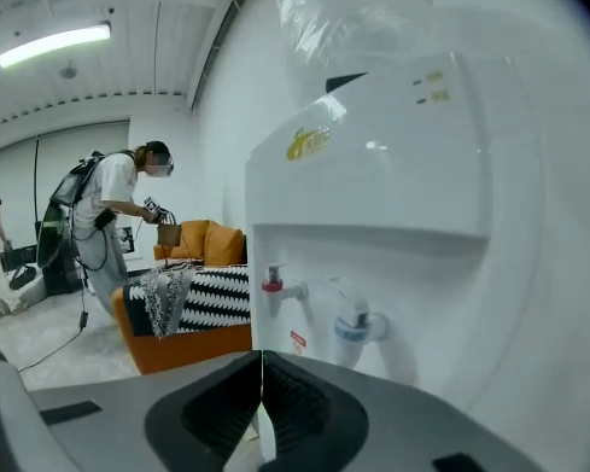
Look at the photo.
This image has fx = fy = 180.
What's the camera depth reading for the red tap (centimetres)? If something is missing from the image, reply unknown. 19.6
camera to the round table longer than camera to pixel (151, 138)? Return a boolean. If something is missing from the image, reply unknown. unknown
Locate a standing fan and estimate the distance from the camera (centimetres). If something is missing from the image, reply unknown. unknown
